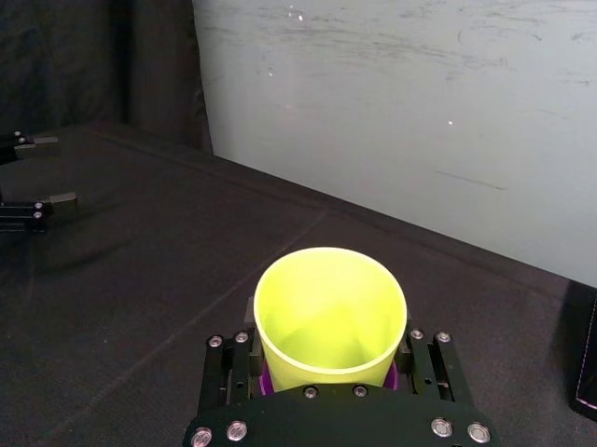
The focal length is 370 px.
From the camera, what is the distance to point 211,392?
14.0 centimetres

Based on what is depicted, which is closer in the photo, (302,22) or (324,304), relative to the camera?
(324,304)

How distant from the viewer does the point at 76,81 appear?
68.8 cm

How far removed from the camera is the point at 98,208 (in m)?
0.456

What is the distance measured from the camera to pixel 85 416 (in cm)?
23.5

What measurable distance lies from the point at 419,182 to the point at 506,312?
16.15 inches

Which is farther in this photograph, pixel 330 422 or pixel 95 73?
pixel 95 73

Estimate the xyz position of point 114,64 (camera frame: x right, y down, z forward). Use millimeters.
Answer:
(-371, -326, 718)

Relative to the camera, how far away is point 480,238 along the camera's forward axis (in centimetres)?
65.6

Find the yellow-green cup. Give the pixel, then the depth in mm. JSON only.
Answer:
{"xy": [331, 312], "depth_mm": 186}

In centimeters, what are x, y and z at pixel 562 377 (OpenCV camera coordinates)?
(18.4, 10.6, 25.8)

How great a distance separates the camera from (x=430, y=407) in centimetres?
11.7

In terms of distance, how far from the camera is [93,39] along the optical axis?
0.675 metres

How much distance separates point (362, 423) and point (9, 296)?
0.353 metres

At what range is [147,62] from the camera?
746 millimetres

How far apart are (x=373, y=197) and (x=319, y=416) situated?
682 mm

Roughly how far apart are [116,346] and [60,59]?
2.031 ft

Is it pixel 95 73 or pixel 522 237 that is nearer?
pixel 522 237
